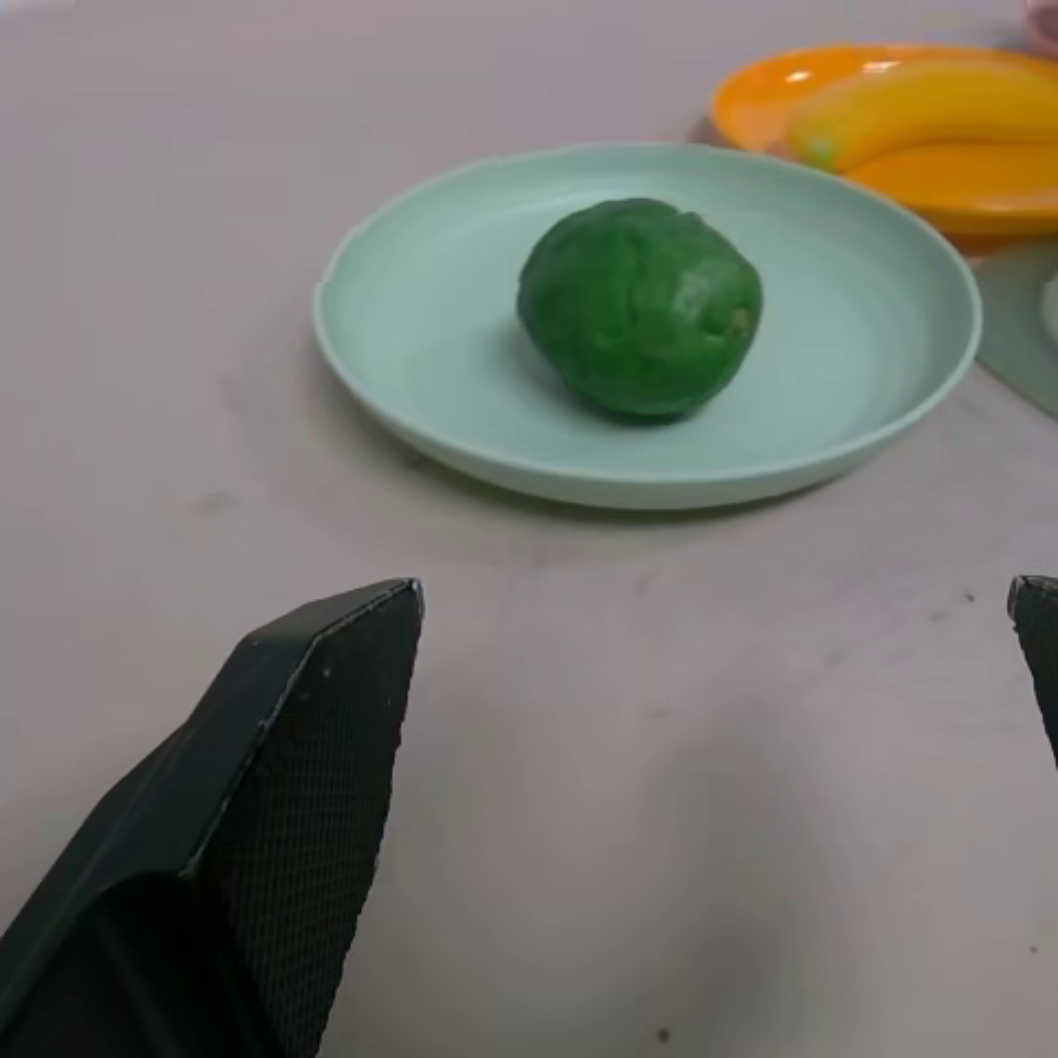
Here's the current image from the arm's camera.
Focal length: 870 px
Q: Any idea how wide the fruit near [635, 298] is? Answer in inches. Round it. Leave out the unit.
A: 2
